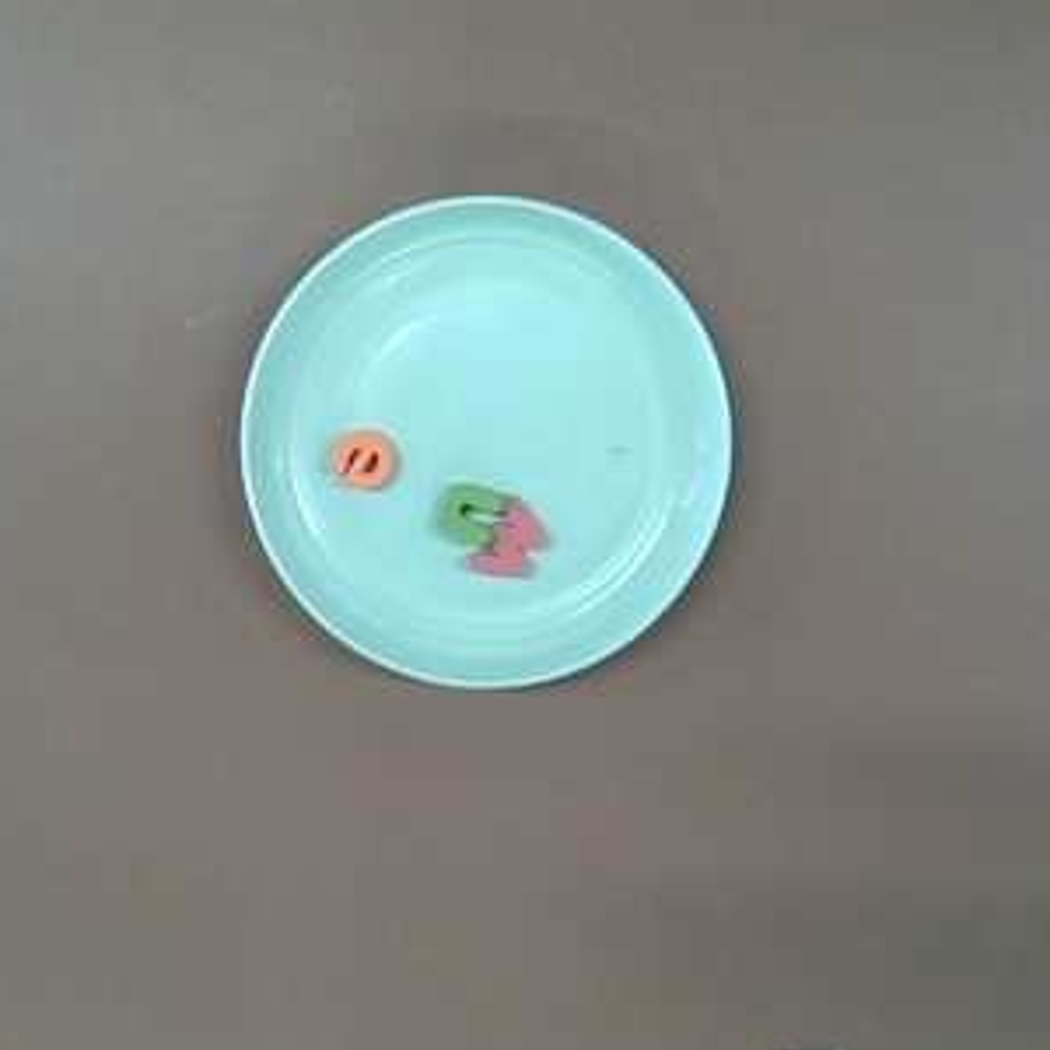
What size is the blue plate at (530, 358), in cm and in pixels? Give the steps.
True size ≈ 20.0 cm
Edge pixels: (486, 197), (486, 687)
Size in pixels = 687 − 197 = 490 px
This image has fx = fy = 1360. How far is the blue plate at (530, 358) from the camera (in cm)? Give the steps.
Distance = focal length × true size / size in pixels = 1360 × 20.0 / 490 = 55.5 cm
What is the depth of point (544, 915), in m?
0.606
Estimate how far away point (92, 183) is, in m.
0.562
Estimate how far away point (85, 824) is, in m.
0.606
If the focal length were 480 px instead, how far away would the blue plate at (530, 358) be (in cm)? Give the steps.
Distance = focal length × true size / size in pixels = 480 × 20.0 / 490 = 19.6 cm
